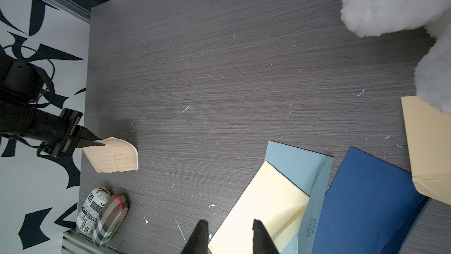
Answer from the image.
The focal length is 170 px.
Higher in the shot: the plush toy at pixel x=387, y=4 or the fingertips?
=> the plush toy at pixel x=387, y=4
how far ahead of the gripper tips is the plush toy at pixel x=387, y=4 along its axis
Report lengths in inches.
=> approximately 6.6 in
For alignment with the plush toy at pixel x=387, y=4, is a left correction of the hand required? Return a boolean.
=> false
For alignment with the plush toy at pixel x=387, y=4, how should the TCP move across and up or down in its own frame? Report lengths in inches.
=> right by 6.7 in; up by 4.7 in
